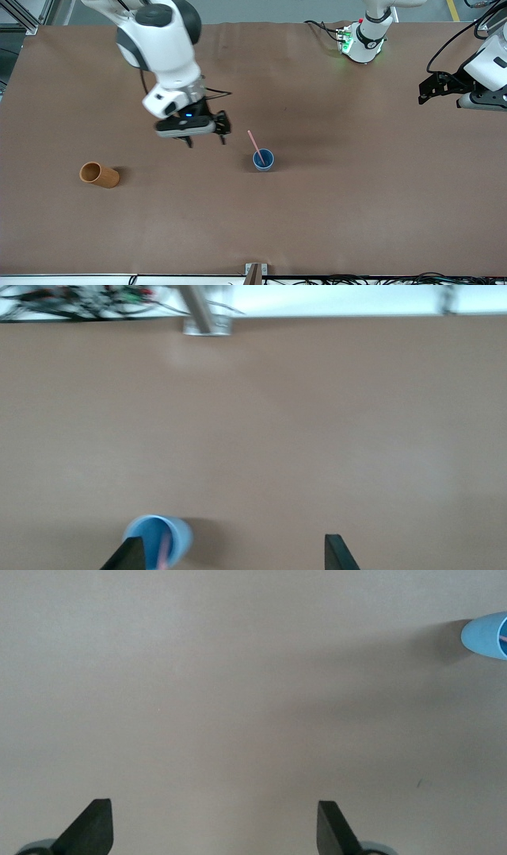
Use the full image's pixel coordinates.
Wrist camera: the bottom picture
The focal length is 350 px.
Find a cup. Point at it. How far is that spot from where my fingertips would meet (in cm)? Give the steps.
Where the fingertips would meet: at (214, 821), depth ≈ 16.4 cm
Cup: at (493, 635), depth ≈ 48.9 cm
Forward = object depth - fingertip depth = 48.9 - 16.4 = 32.5 cm
Right of the fingertips ≈ 37.5 cm
Down from the fingertips ≈ -13.8 cm
Total distance = √(forward² + right² + down²) = √(32.5² + 37.5² + (-13.8)²) = 51.5 cm
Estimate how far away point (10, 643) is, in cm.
60.0
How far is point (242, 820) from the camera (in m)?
0.65
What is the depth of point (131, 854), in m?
0.66
